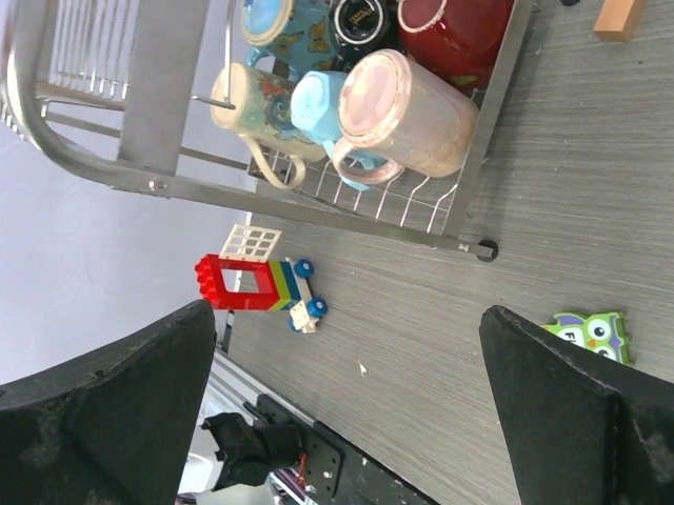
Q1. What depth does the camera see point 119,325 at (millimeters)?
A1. approximately 783 mm

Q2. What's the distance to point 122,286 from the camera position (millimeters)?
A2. approximately 774 mm

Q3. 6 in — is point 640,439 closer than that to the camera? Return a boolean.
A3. true

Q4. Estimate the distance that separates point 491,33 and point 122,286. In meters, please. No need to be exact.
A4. approximately 0.67 m

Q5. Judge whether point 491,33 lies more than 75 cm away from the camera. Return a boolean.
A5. false

